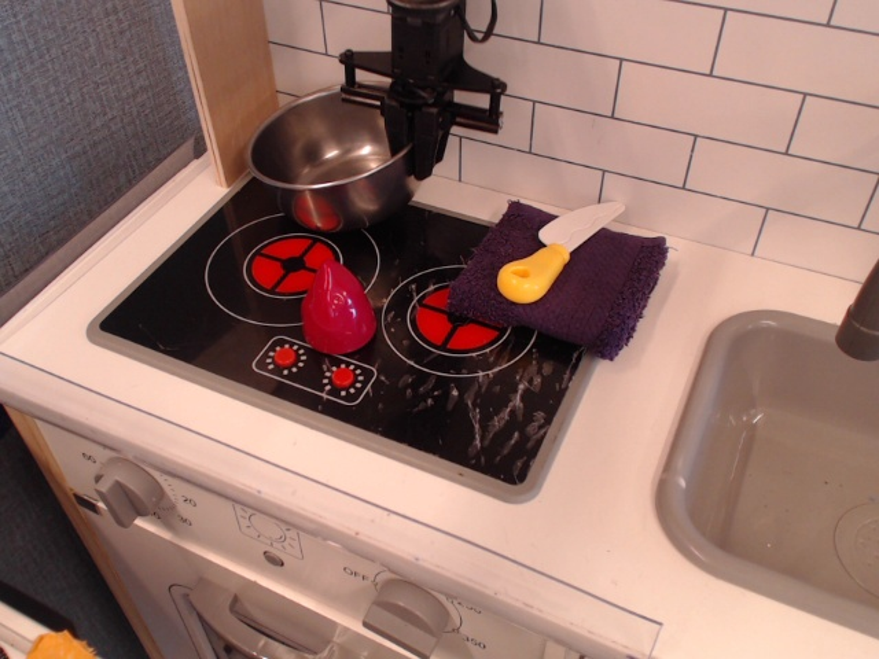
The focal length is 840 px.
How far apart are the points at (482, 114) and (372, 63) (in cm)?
7.1
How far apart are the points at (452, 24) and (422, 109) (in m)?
0.05
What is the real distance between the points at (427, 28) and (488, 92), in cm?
4.9
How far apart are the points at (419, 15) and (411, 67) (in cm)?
3.7
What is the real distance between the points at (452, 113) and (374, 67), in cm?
5.2
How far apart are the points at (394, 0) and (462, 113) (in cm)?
7.5
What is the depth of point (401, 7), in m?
0.44
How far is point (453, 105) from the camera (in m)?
0.49
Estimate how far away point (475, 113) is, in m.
0.49
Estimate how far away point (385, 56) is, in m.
0.50
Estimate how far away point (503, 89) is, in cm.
47.4
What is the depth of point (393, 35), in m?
0.47
